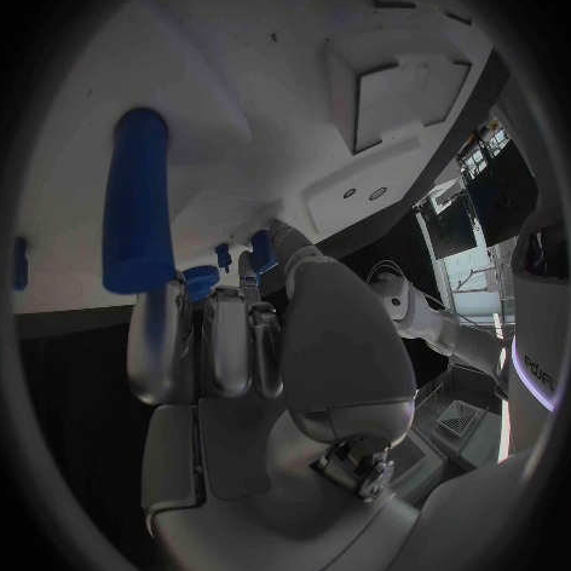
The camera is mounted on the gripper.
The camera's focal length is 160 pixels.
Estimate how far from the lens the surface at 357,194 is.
Around 146 millimetres.
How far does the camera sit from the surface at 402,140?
Somewhere near 97 millimetres.
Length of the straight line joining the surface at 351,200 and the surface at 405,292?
Roughly 290 millimetres in a straight line.
